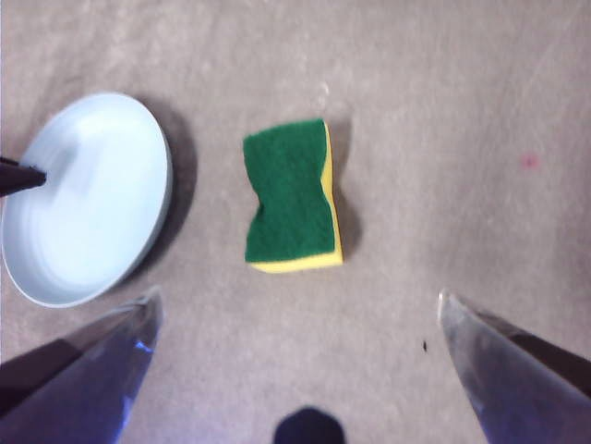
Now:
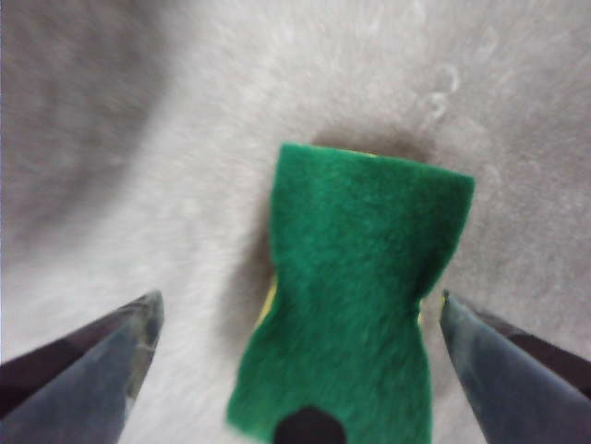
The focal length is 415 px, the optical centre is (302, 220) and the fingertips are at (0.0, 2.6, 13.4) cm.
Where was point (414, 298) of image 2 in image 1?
[314, 177]
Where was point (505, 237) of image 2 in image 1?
[369, 147]
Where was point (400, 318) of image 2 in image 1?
[313, 189]
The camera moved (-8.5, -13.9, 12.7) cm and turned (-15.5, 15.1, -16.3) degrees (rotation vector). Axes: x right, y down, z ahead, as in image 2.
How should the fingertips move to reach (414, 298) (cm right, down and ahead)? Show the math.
Same point in image 1: (314, 177)
Lens distortion: small
Without the rotation = (314, 177) rotated by (15.5, -15.1, 16.3) degrees = (231, 45)
Disparity in y = 45 - 298 = -253 px
Pixels from centre = 45 - 220 = -175 px
Depth = (focal length · move down - pixels from centre · move ahead) / disparity = (415 · (-13.9) - (-175) · 12.7) / (-253) = (-5768.5 - (-2222.5)) / (-253) = -3546 / (-253) = 14.0 cm
Right of the camera = (x - centre x) · depth / focal length = (414 - 302) · 14.0 / 415 = 3.8 cm
Down from the camera = (y - centre y) · depth / focal length = (298 - 220) · 14.0 / 415 = 2.6 cm
Offset = (right, down, depth) - fingertips = (3.8, 2.6, 14.0) - (0.0, 2.6, 13.4) = (3.8, 0.0, 0.6) cm
Would closing now pinch that exact spot? maybe
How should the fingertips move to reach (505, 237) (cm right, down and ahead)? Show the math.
Same point in image 1: (369, 147)
Lens distortion: small
Without the rotation = (369, 147) rotated by (15.5, -15.1, 16.3) degrees = (297, 34)
Disparity in x = 297 - 505 = -208 px
Pixels from centre = 297 - 302 = -5 px
Depth = (focal length · move right - pixels from centre · move ahead) / disparity = (415 · (-8.5) - (-5) · 12.7) / (-208) = (-3527.5 - (-63.5)) / (-208) = -3464 / (-208) = 16.7 cm
Right of the camera = (x - centre x) · depth / focal length = (505 - 302) · 16.7 / 415 = 8.2 cm
Down from the camera = (y - centre y) · depth / focal length = (237 - 220) · 16.7 / 415 = 0.7 cm
Offset = (right, down, depth) - fingertips = (8.2, 0.7, 16.7) - (0.0, 2.6, 13.4) = (8.2, -1.9, 3.3) cm
Would closing now pinch that exact spot? no
